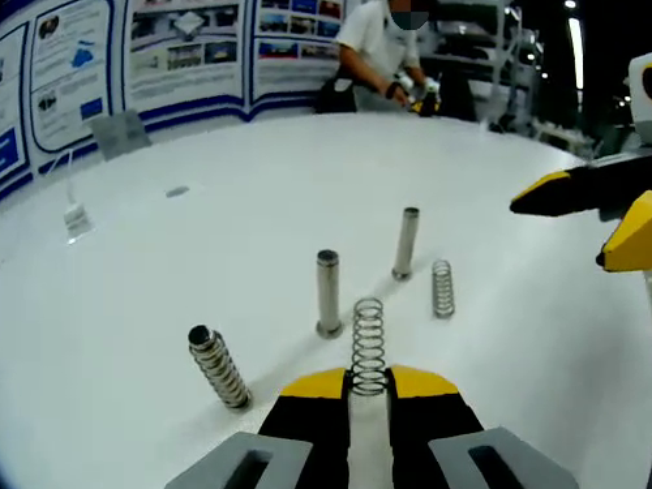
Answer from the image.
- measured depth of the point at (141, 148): 3.7ft
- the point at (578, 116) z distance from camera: 8.4ft
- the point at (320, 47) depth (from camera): 6.8ft
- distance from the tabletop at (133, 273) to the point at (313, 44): 8.4ft
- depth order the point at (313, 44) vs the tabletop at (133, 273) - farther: the point at (313, 44)
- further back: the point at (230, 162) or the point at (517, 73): the point at (517, 73)
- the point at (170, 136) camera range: 5.6ft
